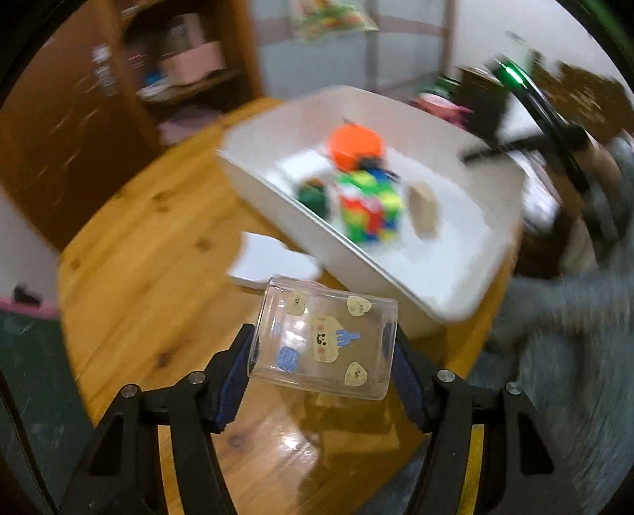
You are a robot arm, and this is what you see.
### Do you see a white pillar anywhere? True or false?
False

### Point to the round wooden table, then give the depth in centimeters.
[150, 258], 27.9 cm

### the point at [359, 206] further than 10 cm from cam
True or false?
True

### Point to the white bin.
[370, 274]

